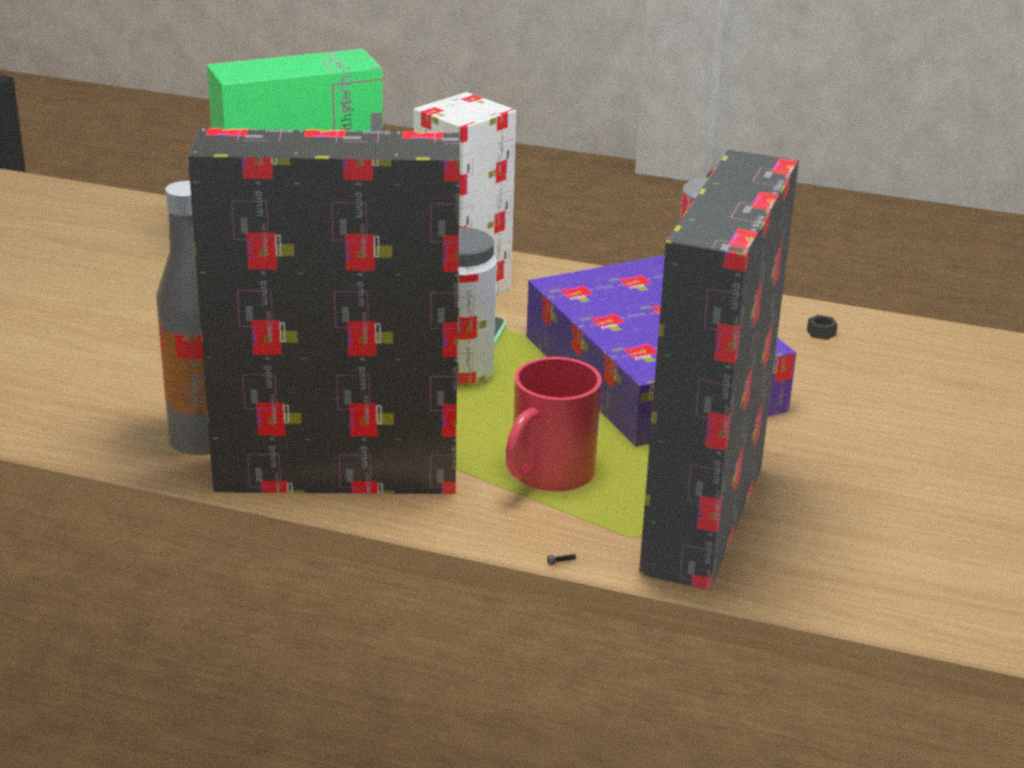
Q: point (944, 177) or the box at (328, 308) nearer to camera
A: The box at (328, 308).
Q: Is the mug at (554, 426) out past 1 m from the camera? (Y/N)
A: Y.
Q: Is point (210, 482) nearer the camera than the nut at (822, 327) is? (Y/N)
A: Y.
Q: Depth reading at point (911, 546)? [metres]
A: Approx. 1.29 m.
